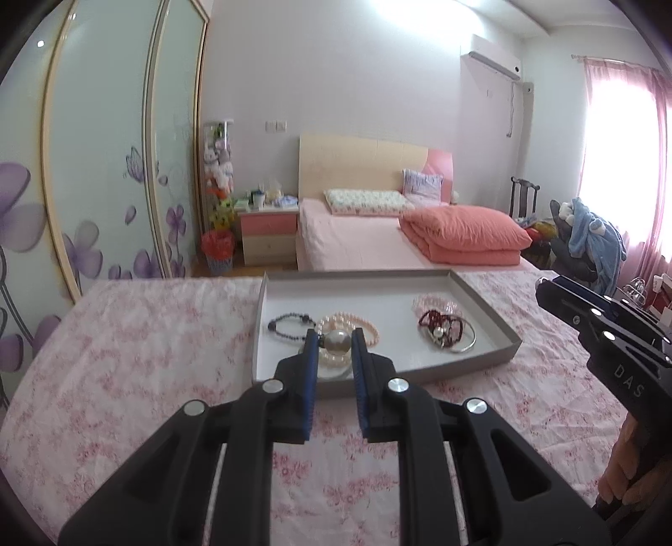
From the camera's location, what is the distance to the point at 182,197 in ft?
5.296

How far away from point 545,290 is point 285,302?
32.7 centimetres

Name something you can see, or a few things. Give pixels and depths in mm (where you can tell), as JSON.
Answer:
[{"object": "dark bead bracelet", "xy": [290, 326]}, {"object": "grey tray", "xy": [496, 332], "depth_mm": 313}, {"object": "folded coral quilt", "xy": [462, 235], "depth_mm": 1178}, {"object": "pearl bead", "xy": [335, 341], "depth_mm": 126}, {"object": "flowered cloth", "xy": [139, 357], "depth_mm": 242}, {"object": "pink bedside cabinet", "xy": [269, 235], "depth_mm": 1945}]

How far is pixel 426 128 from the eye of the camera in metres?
2.088

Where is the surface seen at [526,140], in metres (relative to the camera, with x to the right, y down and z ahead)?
(2.318, -1.626, 2.170)

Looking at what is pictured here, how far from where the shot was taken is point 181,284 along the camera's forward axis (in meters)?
0.397

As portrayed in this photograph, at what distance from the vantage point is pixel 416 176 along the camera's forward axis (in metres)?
2.107

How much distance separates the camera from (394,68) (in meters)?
1.757

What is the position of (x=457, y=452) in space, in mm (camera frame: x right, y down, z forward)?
(35, 50, 54)

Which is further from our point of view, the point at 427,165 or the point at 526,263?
the point at 427,165

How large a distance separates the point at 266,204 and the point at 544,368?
199.6 cm

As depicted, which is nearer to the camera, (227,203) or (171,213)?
(171,213)

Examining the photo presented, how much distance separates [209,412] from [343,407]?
7.72 inches

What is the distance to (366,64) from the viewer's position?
1.713 m

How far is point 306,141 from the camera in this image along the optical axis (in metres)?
1.928

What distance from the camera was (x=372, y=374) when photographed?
0.082m

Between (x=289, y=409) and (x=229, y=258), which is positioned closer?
(x=289, y=409)

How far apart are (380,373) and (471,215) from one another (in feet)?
4.740
